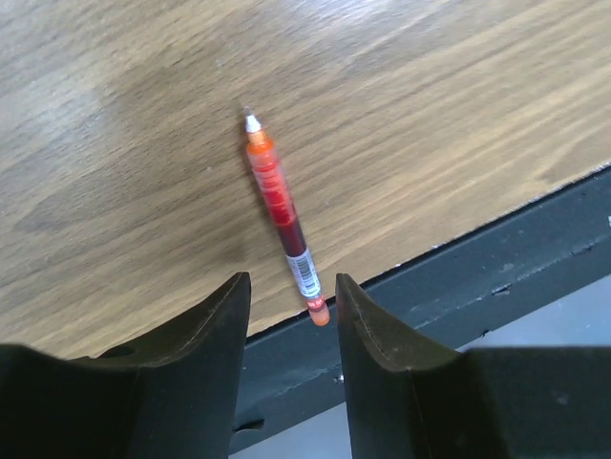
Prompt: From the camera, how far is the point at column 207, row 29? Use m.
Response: 0.098 m

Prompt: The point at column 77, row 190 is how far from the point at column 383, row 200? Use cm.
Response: 11.4 cm

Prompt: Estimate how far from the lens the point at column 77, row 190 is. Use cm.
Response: 11.7 cm

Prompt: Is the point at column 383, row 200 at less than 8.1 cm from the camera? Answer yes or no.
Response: no

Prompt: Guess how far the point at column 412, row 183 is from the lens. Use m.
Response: 0.160 m

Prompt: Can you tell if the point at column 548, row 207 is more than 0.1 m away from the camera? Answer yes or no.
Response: yes

